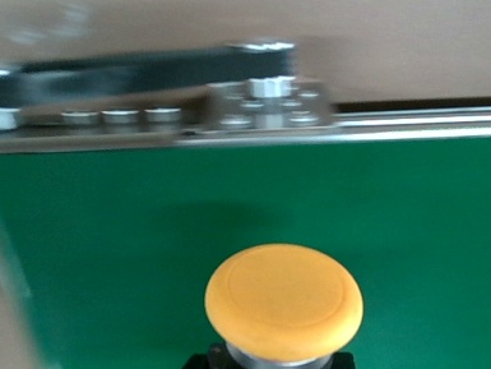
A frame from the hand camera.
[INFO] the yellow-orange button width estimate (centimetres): 3.6
